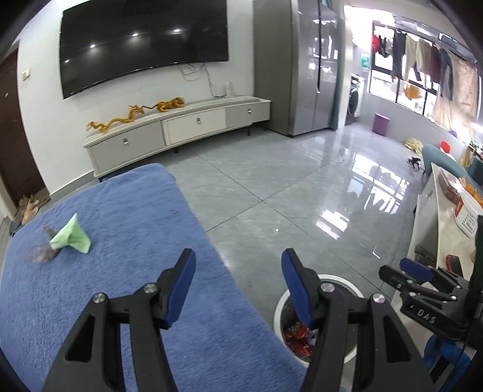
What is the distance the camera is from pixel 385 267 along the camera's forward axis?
0.15m

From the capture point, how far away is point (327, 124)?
2119 mm

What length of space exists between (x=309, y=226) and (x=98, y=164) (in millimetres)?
1474

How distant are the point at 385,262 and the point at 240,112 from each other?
5.521 ft

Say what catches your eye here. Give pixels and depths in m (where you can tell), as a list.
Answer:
- blue counter [136,211]: 0.304 m
- green paper [72,236]
- blurred clear scrap [41,255]

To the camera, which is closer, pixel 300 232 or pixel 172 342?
pixel 172 342

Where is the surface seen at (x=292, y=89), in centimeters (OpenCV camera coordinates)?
(52.1, -111.6, 151.3)

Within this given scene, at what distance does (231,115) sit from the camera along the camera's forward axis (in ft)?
5.26

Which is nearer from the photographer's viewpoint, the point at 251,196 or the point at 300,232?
the point at 300,232

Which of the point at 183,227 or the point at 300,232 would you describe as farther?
the point at 300,232

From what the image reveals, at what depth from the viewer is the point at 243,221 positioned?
3.050 ft

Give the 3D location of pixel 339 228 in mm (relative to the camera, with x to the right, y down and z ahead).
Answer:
(533, 136, 870)

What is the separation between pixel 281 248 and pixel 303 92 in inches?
62.49

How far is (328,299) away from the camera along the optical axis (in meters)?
0.07

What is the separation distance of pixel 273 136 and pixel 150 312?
2.01 m

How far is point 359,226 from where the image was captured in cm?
87.2

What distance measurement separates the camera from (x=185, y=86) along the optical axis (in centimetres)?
142.7

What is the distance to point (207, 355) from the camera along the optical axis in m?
0.14
